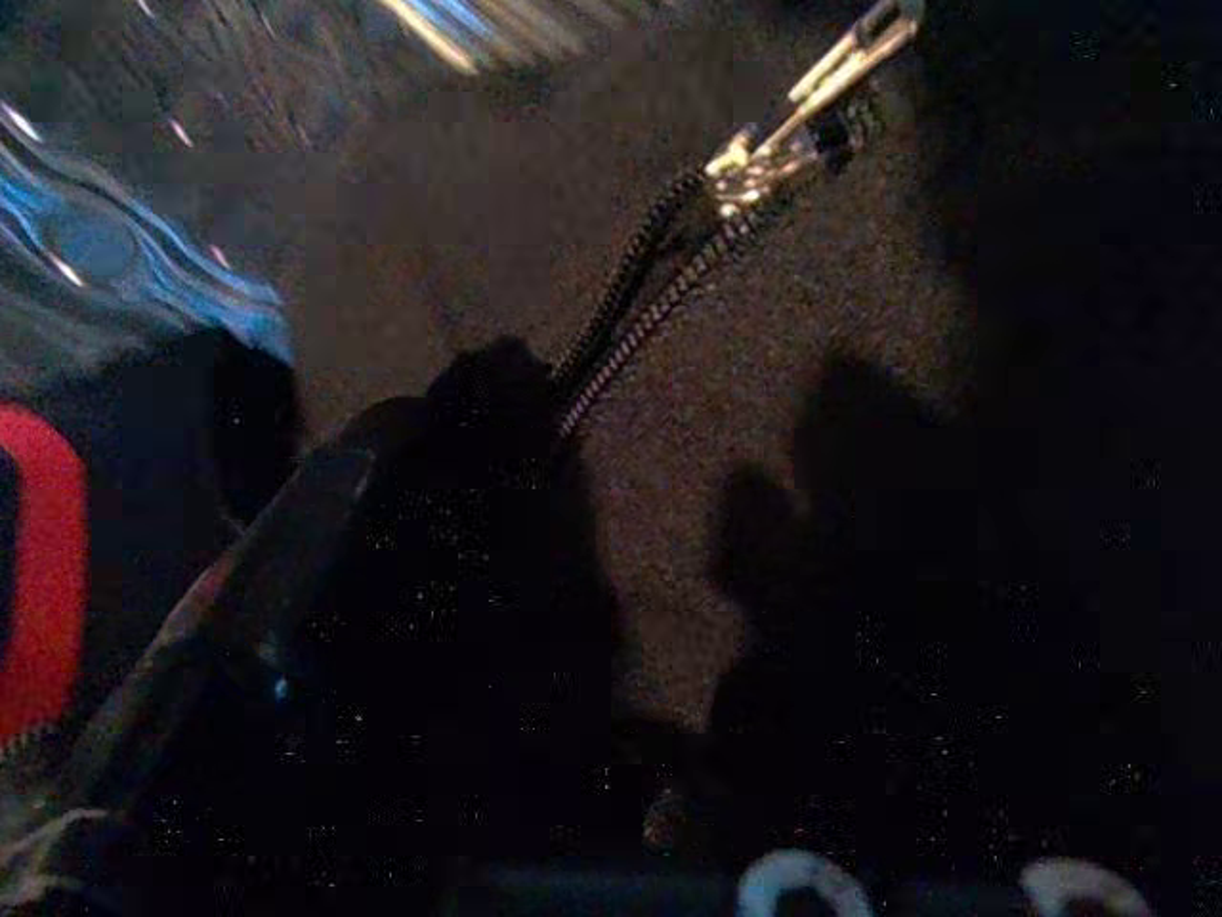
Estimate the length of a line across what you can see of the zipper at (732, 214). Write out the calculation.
Physical span ≈ 1.1 cm
Edge pixels: (689, 171), (757, 240)
Apparent span = √((757 - 689)² + (240 - 171)²) = 97 px
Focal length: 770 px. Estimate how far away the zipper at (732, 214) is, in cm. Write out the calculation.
Distance = focal length · physical span / apparent span = 770 · 1.1 / 97 = 8.7 cm
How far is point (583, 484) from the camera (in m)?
0.096
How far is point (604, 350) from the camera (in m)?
0.097
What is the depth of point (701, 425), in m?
0.092
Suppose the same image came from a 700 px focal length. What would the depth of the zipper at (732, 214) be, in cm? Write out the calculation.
Distance = focal length · physical span / apparent span = 700 · 1.1 / 97 = 7.9 cm
